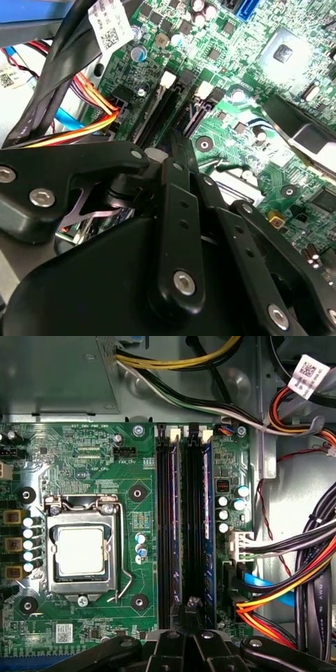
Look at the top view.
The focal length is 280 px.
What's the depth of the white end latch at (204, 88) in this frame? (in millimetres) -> Approx. 156 millimetres.
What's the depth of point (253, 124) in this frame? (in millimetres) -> Approx. 183 millimetres.
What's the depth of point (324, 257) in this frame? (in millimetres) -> Approx. 238 millimetres.
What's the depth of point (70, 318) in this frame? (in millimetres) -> Approx. 52 millimetres.
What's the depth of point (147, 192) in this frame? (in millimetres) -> Approx. 114 millimetres.
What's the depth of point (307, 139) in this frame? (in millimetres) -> Approx. 115 millimetres.
